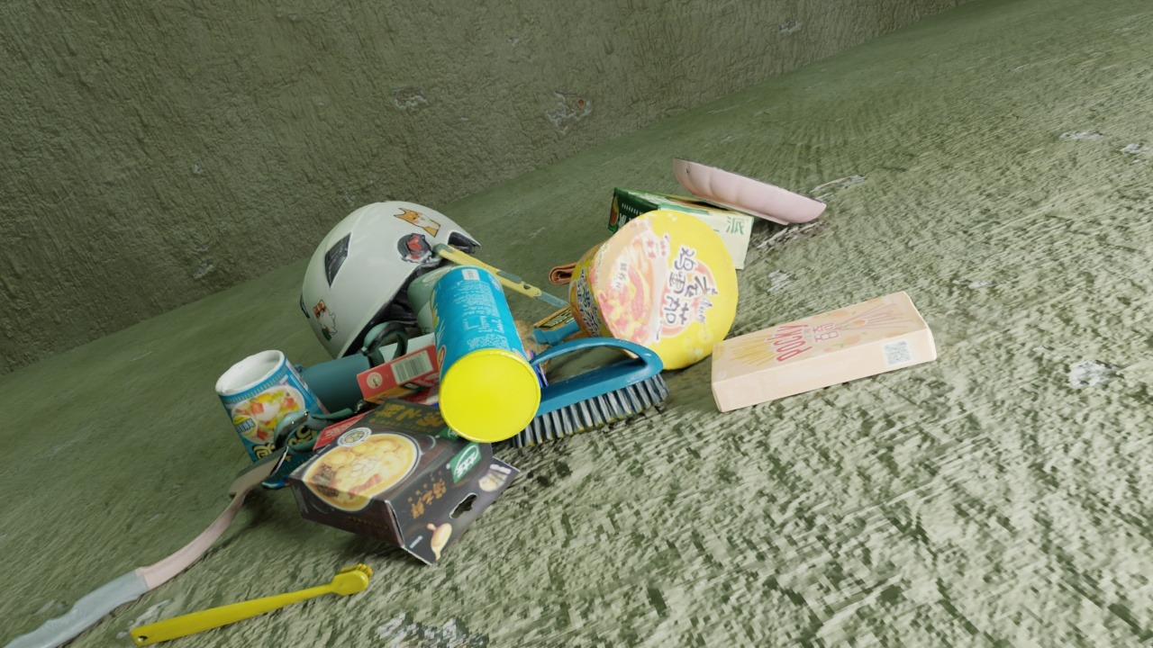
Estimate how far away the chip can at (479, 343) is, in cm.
66.8
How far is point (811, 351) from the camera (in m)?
0.616
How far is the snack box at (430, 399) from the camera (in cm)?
72.9
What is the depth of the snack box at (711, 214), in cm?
101.7
